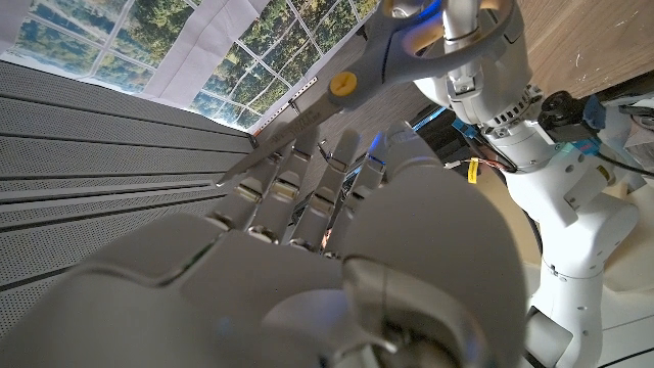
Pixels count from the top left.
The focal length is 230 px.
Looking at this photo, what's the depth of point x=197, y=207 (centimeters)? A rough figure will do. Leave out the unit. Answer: 150
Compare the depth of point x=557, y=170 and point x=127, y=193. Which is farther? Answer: point x=127, y=193
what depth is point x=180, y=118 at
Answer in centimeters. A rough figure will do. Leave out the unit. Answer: 174
